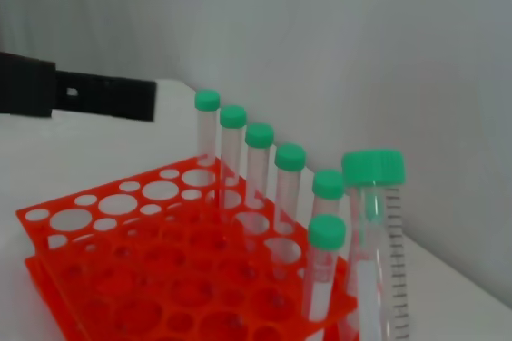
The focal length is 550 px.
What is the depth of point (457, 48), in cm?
41.8
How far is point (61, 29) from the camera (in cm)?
108.6
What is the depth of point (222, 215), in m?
0.427
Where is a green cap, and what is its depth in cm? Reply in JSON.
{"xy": [326, 234], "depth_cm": 29.6}
